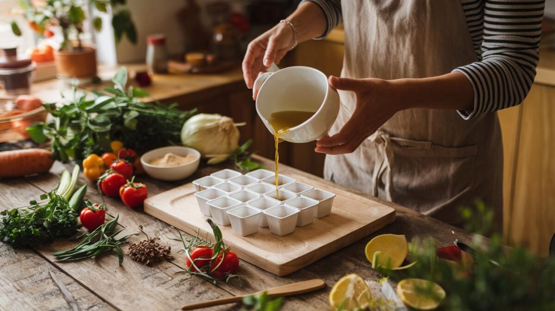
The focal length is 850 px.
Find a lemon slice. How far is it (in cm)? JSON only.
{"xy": [387, 250], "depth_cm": 113.1}
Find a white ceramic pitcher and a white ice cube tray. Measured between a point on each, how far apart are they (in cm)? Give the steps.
White ceramic pitcher: at (297, 99), depth: about 123.3 cm
White ice cube tray: at (260, 202), depth: about 122.6 cm
Gap in the image plane: about 15.8 cm
Depth gap = 123.3 - 122.6 = 0.7 cm
Straight-line distance = sqrt(gap in the image plane^2 + depth gap^2) = sqrt(15.8^2 + 0.7^2) = 15.8 cm
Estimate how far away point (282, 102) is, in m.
1.234
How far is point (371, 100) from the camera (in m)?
1.109
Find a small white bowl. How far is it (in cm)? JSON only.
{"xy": [170, 169], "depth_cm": 138.0}
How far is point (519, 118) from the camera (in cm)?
180.4
